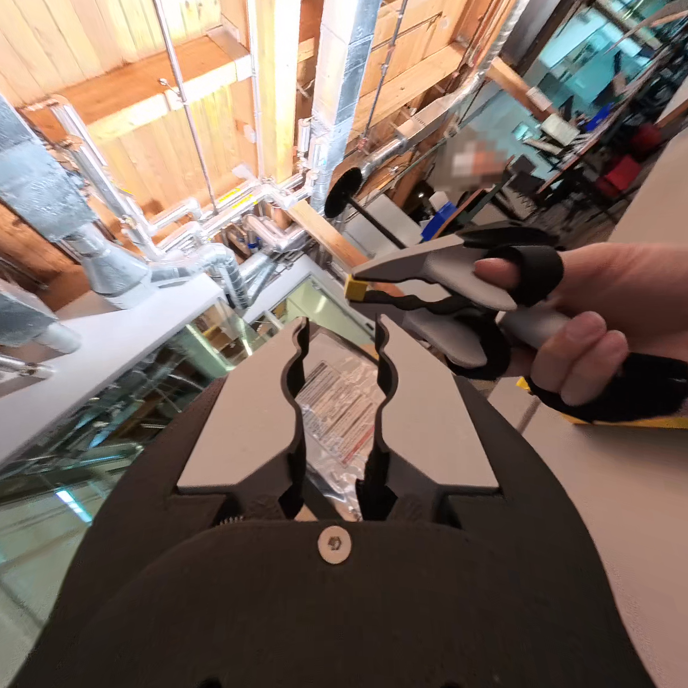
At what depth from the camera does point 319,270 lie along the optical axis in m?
4.645

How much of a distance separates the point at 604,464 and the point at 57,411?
332.5 cm

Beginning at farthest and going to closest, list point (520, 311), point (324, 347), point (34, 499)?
point (34, 499) > point (324, 347) > point (520, 311)

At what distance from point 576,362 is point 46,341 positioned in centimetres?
316.2

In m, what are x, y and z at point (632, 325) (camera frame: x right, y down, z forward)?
(0.151, -0.010, 0.152)

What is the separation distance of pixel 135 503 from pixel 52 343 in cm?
312.3

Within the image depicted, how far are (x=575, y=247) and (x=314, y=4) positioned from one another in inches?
140.48

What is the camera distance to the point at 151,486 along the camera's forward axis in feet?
0.207

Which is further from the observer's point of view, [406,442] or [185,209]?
[185,209]

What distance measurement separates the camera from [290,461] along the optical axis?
71mm

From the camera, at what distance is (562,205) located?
458.7 cm

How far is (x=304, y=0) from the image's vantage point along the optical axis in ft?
8.110

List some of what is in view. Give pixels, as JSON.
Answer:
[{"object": "clear plastic bag", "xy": [335, 409]}]

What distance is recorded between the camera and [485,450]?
7.0 cm

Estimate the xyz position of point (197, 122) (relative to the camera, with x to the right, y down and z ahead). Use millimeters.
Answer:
(-1304, -1980, 2579)

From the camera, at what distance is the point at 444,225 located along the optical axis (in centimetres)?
229.3

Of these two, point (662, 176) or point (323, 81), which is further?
point (323, 81)

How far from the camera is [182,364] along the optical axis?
190.41 inches
